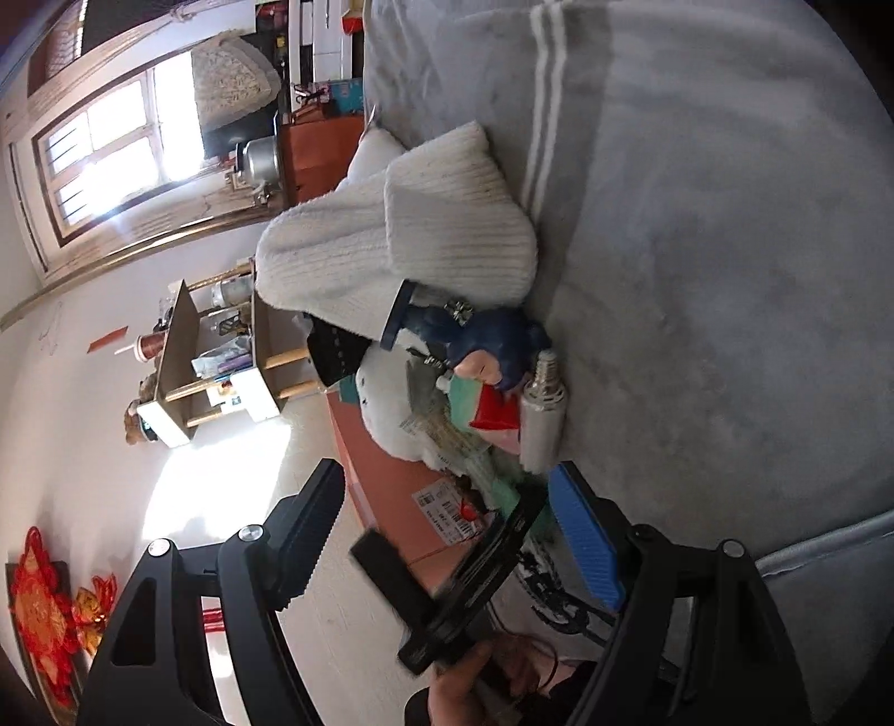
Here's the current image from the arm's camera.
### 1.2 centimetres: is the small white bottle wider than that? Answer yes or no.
Yes

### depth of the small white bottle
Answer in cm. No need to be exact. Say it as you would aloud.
Twenty centimetres

